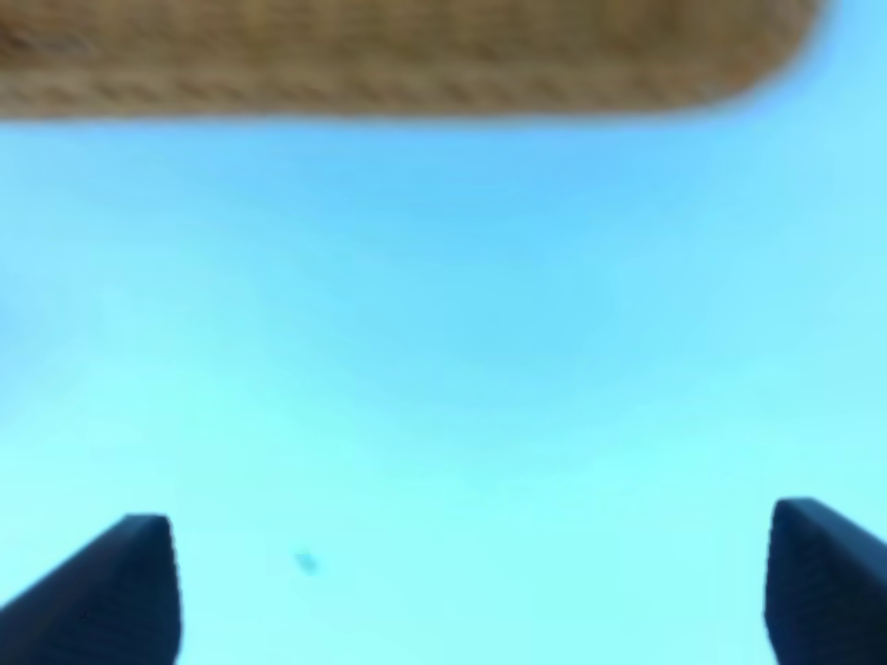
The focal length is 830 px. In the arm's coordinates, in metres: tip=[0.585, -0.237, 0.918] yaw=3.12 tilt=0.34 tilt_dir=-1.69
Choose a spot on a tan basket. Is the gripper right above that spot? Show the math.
Tan basket: pixel (78, 58)
Going straight down, the gripper lands at: (435, 388)
Error right in the image ≈ -0.113 m
Error up in the image ≈ 0.114 m
Image right, in the arm's axes = (cos(yaw), sin(yaw)) = (cos(3.12), sin(3.12)) = (-1.000, 0.022)
Image up, in the arm's axes = (-sin(yaw), cos(yaw)) = (-0.022, -1.000)
Move = error right * image right + error up * image up = -0.113 * (-1.000, 0.022) + 0.114 * (-0.022, -1.000) = (0.110, -0.116) m
New position = tip + move = (0.585, -0.237) + (0.110, -0.116) = (0.695, -0.353) m
Distance to move = sqrt(0.110^2 + (-0.116)^2) = 0.160 m
Lined up (within 0.02 m)? 0.160 >= 0.02, so no
